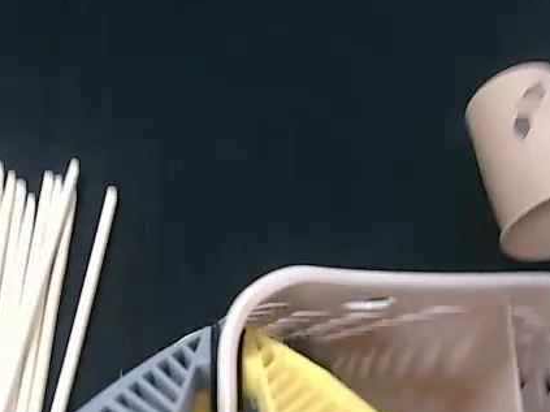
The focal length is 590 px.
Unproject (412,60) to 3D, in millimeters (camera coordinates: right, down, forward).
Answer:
(84, -88, 369)

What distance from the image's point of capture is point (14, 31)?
0.35 meters

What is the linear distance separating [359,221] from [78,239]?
148 mm

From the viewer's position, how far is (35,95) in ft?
1.10

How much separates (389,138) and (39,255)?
0.657 feet

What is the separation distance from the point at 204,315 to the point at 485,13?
0.870 ft

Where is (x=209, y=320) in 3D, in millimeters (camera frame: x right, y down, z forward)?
(-32, 56, 285)

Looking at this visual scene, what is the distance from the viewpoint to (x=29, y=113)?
1.084 ft

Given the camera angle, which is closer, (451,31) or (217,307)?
(217,307)

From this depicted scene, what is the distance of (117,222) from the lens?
30.6 centimetres

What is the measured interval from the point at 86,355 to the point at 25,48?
189mm

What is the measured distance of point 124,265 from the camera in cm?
29.5

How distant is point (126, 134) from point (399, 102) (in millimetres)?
160

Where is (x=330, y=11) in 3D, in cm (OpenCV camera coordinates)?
(3.5, -12.3, 38.2)

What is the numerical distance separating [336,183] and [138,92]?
0.412 feet

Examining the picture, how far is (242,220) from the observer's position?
0.31 metres

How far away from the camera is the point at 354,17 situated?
380 millimetres

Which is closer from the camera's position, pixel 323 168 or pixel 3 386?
pixel 3 386

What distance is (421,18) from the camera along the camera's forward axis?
38.4 centimetres

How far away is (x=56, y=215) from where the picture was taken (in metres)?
0.30

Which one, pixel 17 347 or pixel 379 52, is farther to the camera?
pixel 379 52
